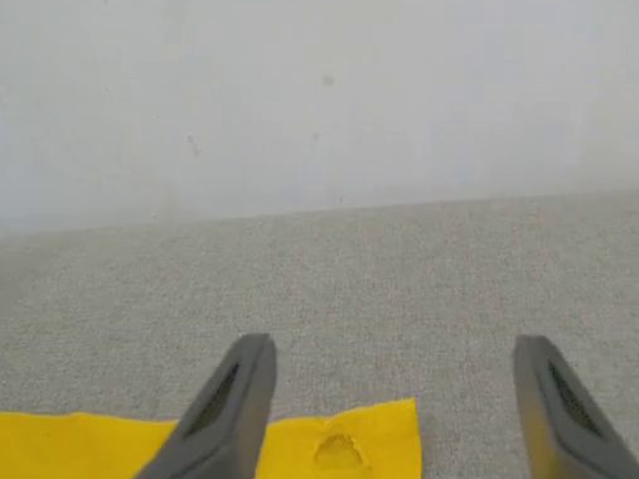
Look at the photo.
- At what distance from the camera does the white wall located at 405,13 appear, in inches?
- 18.6 inches
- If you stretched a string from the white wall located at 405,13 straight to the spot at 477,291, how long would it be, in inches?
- 9.9 inches
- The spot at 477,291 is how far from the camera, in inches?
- 12.6 inches
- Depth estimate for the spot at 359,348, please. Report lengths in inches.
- 11.7 inches
